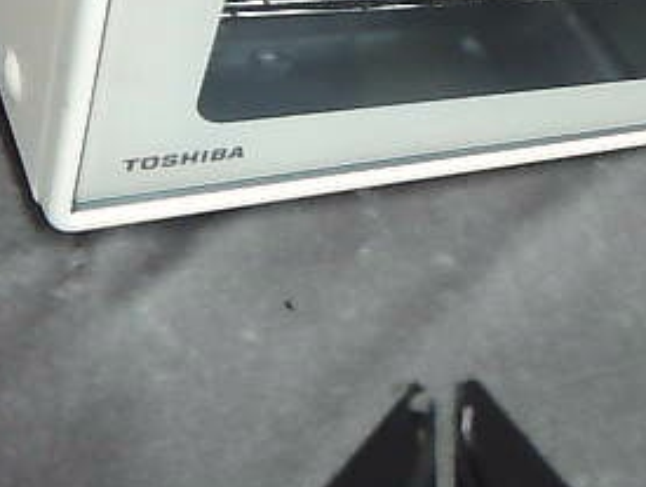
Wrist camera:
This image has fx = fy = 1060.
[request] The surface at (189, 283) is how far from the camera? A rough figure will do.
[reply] Maybe 39 cm.
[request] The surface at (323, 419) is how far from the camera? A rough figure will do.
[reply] Maybe 37 cm.
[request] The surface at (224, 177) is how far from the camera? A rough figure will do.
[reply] Maybe 38 cm.
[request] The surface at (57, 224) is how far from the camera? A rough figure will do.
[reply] Maybe 36 cm.
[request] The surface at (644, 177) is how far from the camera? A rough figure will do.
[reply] Maybe 50 cm.
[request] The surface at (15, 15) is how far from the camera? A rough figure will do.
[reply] Maybe 35 cm.
